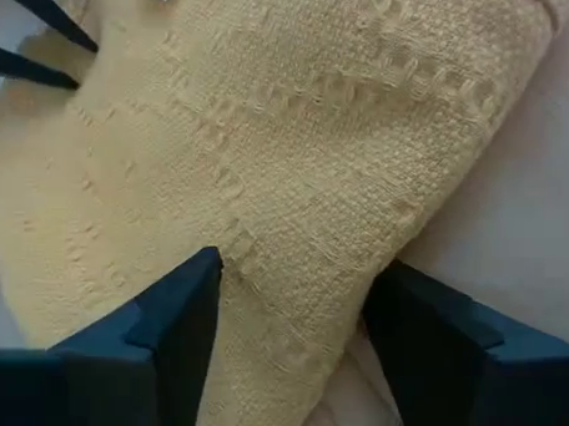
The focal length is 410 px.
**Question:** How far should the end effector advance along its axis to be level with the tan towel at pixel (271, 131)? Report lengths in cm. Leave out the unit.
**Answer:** 1.6

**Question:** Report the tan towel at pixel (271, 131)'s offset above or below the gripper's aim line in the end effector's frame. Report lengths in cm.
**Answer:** 3.5 up

